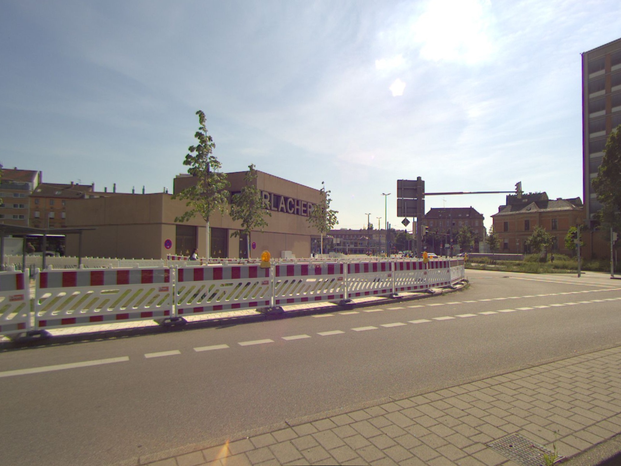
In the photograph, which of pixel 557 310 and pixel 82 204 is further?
pixel 82 204

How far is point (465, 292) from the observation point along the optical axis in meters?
12.5

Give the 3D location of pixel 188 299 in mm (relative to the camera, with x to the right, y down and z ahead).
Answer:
(-3518, 1847, 11256)

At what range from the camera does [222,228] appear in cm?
2771

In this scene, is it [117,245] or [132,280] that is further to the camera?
[117,245]

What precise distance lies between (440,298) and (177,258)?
530 inches

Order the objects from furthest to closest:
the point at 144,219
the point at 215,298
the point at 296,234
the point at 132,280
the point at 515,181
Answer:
1. the point at 296,234
2. the point at 515,181
3. the point at 144,219
4. the point at 215,298
5. the point at 132,280

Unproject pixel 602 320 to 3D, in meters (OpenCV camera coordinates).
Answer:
(5.73, 1.65, 7.20)

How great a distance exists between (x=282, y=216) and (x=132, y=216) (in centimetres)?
1341

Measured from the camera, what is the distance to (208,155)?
13.0 meters

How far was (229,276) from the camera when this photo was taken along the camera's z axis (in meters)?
8.31

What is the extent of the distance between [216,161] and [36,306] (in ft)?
21.3

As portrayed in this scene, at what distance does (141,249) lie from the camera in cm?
2305

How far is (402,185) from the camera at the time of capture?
25.0 m

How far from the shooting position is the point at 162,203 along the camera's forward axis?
22.6m

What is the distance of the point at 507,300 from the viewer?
10271 millimetres

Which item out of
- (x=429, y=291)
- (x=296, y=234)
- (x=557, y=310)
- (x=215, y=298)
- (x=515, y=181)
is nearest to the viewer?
(x=557, y=310)

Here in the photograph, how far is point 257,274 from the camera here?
860 centimetres

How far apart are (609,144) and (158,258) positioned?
48298 mm

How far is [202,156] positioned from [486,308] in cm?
958

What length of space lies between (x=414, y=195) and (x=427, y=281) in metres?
12.9

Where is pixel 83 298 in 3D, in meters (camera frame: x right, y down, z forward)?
(-7.89, 2.20, 13.72)

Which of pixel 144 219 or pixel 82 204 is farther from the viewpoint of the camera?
pixel 82 204
